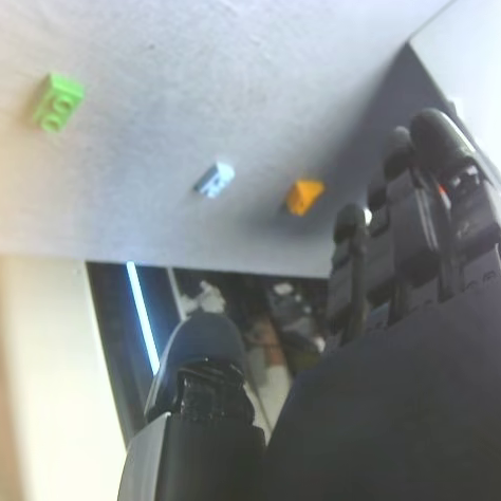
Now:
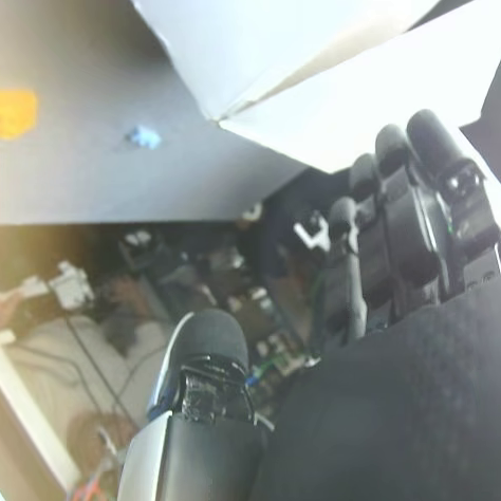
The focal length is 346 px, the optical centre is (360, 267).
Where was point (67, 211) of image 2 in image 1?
[283, 267]
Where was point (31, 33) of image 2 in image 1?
[332, 145]
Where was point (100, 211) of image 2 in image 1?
[302, 269]
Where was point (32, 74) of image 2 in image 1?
[318, 171]
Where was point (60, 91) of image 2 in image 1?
[327, 182]
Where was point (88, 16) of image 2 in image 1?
[368, 132]
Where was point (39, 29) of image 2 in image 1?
[338, 142]
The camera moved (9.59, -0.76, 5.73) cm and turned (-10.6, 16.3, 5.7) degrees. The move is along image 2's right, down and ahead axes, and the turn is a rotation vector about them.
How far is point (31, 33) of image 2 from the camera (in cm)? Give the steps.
In image 1: (332, 145)
Lens distortion: too large to triangulate
Depth ≈ 23.2 cm
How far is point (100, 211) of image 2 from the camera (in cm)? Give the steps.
In image 1: (302, 269)
Lens distortion: small
With the camera's turn undone = (302, 269) rotated by (10.6, -16.3, -5.7) degrees = (188, 213)
Disparity in x = 188 − 100 = 88 px
Pixels from centre = 188 − 360 = -172 px
Depth = (focal length × move right − pixels from centre × move ahead) / disparity = (346 × 9.59 − (-172) × 5.73) / 88 = (3318.14 − (-985.56)) / 88 = 4303.7 / 88 = 48.9 cm
